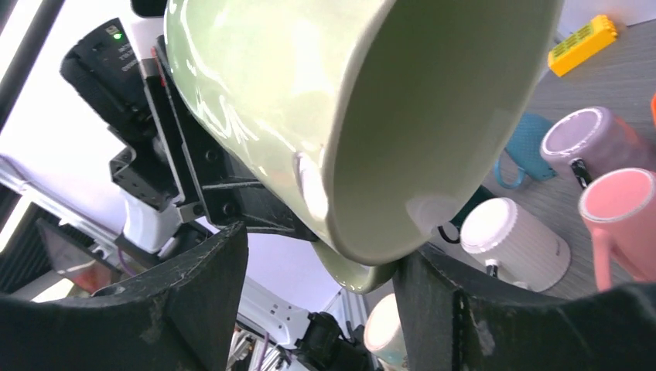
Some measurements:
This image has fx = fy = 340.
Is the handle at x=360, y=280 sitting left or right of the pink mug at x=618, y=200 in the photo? left
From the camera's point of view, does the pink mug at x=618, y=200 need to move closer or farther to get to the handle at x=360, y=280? closer
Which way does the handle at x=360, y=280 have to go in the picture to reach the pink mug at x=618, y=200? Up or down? up
